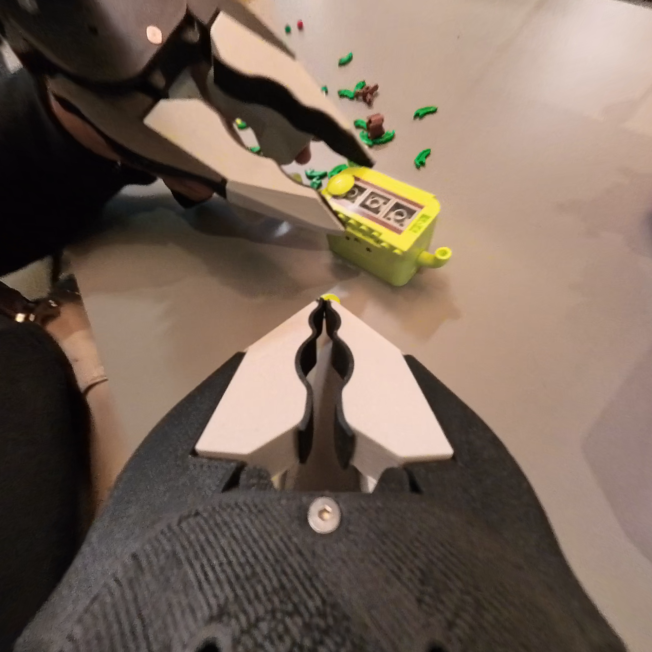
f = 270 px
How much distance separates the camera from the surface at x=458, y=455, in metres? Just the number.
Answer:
0.064
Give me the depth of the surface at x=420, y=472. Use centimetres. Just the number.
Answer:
6.0
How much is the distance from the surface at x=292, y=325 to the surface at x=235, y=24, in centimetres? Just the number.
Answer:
15.3
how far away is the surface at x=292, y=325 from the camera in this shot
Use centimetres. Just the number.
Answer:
10.9
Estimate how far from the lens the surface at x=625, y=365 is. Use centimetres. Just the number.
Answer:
13.4
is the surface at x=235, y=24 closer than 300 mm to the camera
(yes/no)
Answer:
Yes
